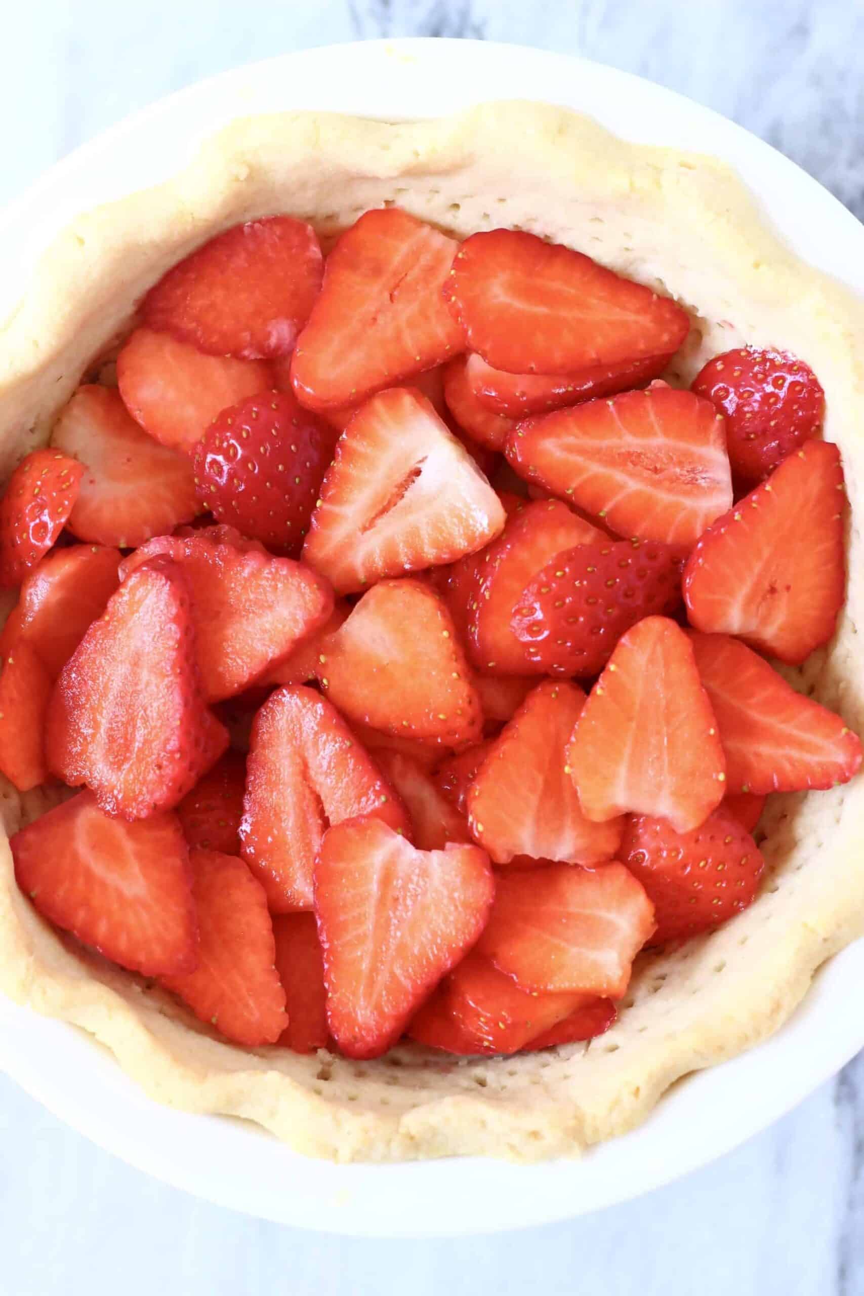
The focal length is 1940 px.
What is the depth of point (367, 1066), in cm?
39.0
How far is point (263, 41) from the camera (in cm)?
45.4
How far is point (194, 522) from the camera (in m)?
0.41
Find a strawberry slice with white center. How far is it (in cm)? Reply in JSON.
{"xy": [553, 308], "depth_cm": 38.2}
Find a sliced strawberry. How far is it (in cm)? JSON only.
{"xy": [133, 701], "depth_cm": 38.1}
